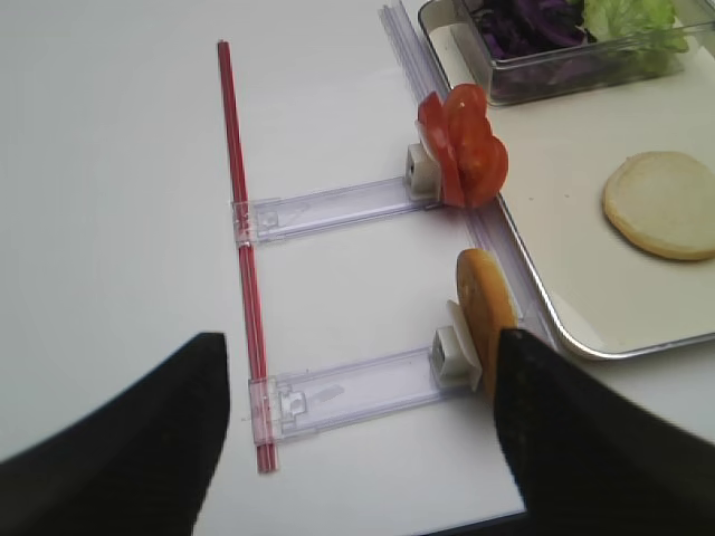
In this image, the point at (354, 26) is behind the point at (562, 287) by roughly 165 mm.
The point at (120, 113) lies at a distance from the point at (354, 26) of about 231 mm.
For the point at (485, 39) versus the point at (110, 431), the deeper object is the point at (485, 39).
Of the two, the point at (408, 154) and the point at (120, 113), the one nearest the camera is the point at (408, 154).
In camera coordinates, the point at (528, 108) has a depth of 457 mm.
